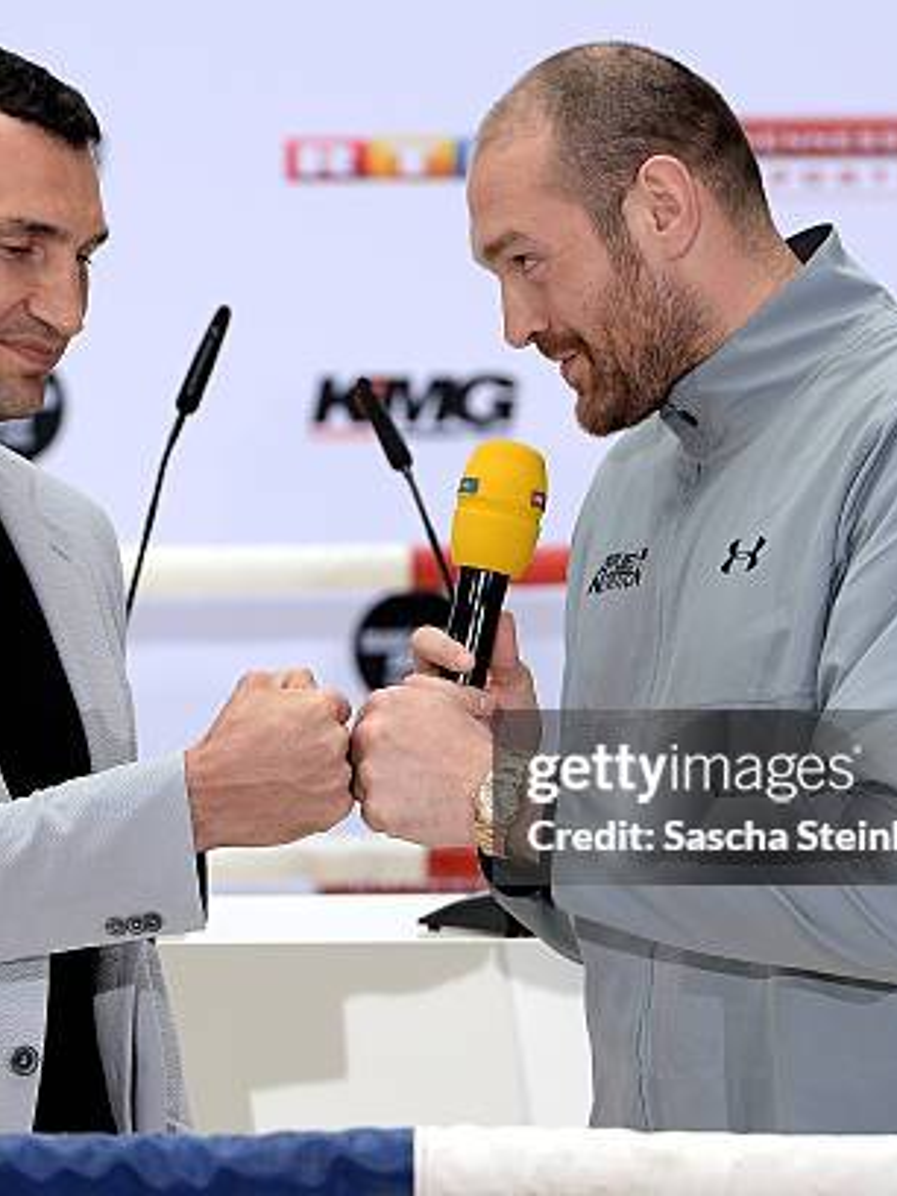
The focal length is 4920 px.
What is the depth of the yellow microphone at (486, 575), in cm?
318.2
